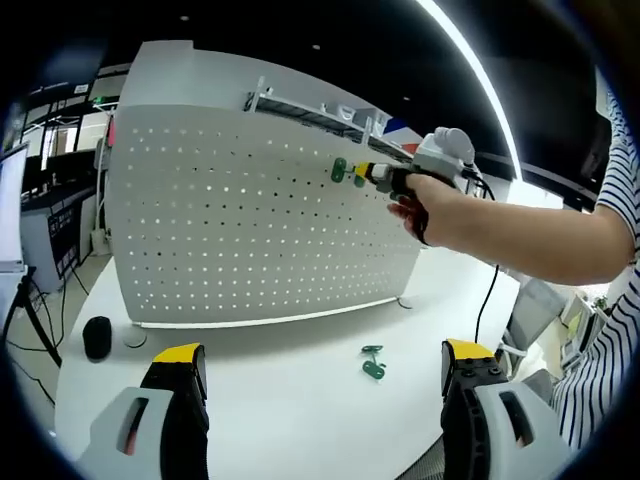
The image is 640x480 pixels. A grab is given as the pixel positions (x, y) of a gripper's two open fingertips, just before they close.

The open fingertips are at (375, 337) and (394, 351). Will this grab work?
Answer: No

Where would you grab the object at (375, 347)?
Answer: [[366, 342], [384, 358]]

